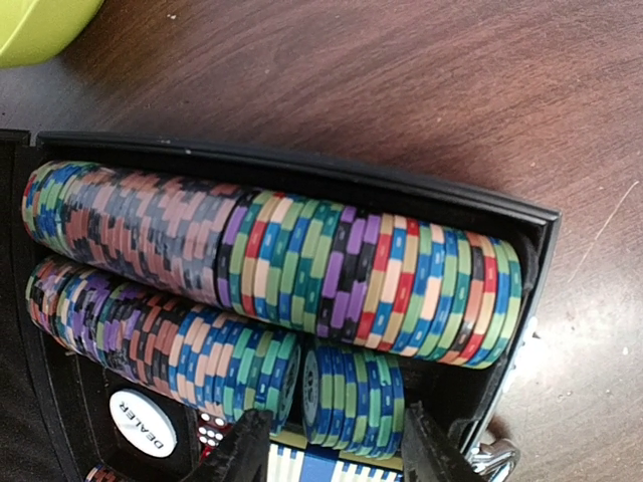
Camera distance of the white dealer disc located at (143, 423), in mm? 153 mm
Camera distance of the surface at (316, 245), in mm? 83 mm
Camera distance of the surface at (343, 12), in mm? 109 mm
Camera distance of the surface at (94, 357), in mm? 106 mm
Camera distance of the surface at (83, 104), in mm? 136 mm
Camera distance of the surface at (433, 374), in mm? 122 mm
